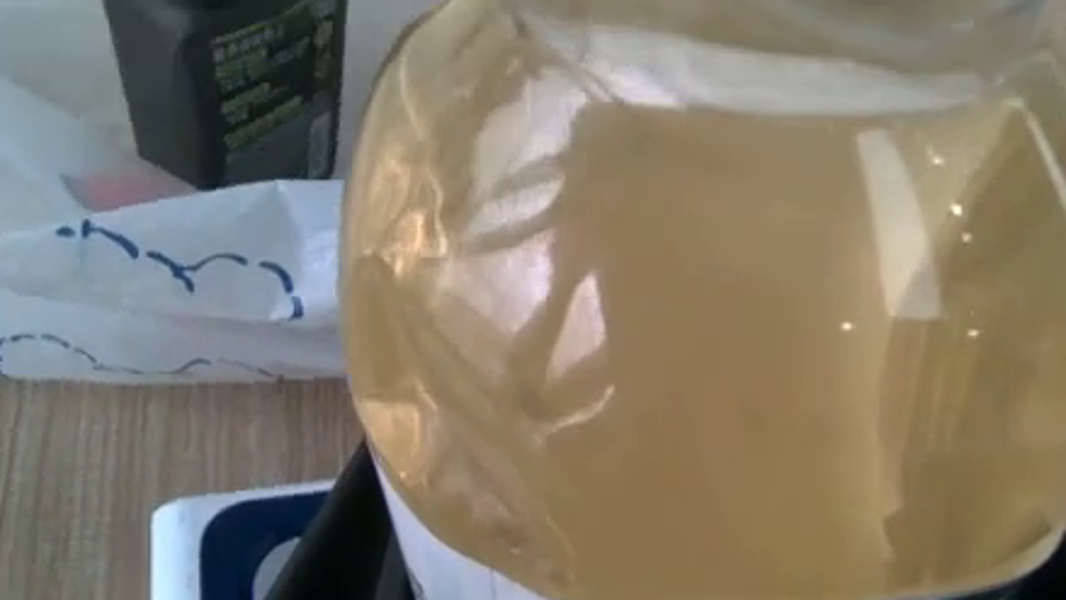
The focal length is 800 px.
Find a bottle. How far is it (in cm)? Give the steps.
Pixel: (227, 47)
Edges: (125, 87), (338, 87)
Apparent span = 338 - 125 = 213 px
True span ≈ 6.5 cm
Distance from the camera = focal length · true span / apparent span = 800 · 6.5 / 213 = 24.4 cm
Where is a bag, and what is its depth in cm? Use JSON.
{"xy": [59, 273], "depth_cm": 18.9}
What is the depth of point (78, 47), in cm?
28.2
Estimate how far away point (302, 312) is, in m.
0.221
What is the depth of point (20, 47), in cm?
27.5
